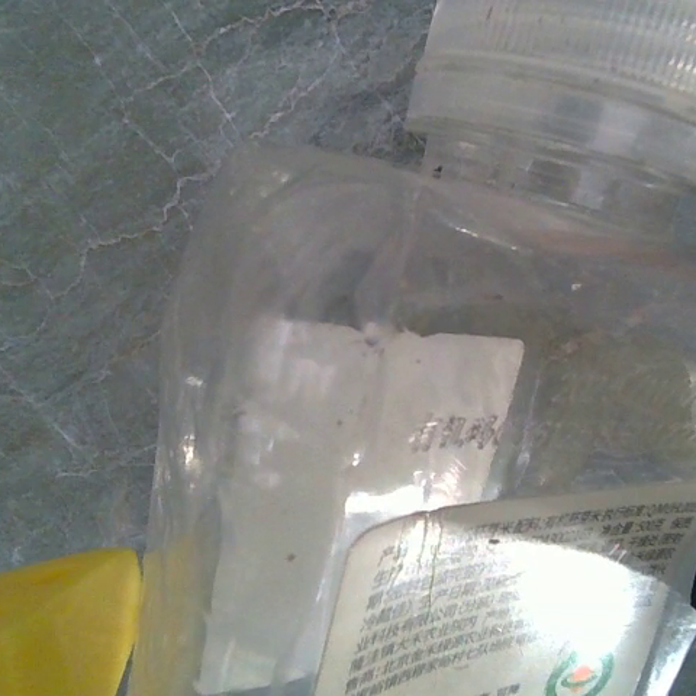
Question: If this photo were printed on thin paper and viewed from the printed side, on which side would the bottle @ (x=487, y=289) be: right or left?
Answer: right

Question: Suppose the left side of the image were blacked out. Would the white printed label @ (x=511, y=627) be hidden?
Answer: no

